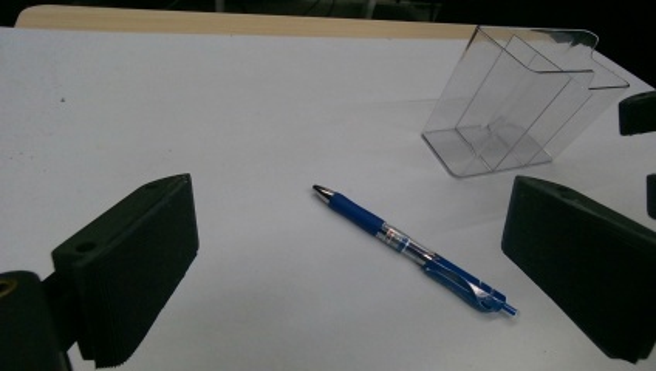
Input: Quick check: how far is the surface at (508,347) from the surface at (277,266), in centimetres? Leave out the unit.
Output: 14.4
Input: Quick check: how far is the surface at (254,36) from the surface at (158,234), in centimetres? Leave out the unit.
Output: 34.8
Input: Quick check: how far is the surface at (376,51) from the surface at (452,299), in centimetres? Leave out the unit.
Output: 30.7
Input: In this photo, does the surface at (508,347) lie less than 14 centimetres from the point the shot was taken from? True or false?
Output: False.
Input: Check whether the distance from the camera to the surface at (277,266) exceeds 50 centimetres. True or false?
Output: False.
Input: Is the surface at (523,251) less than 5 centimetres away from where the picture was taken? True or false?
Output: False.
